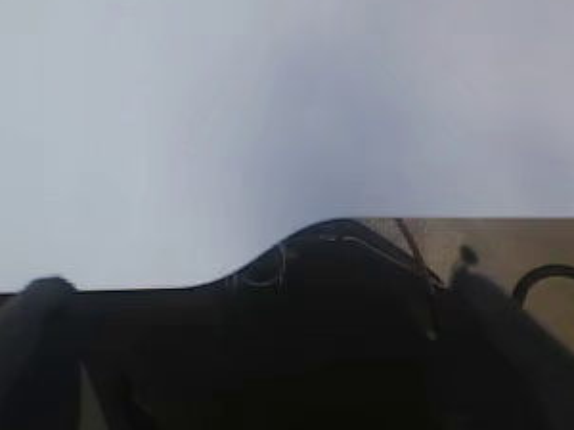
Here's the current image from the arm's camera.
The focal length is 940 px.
(1) The spot at (408, 251) and the spot at (439, 109): which of them is farther from the lens?
Solution: The spot at (408, 251) is farther.
(2) The spot at (333, 130) and the spot at (519, 365): which of them is farther from the lens?
Solution: The spot at (333, 130) is farther.
(3) For this image, determine the depth of the spot at (66, 224).
Solution: 12.8 inches.
(4) The spot at (266, 10) is how far from the camera?
Solution: The camera is 13.5 inches from the spot at (266, 10).
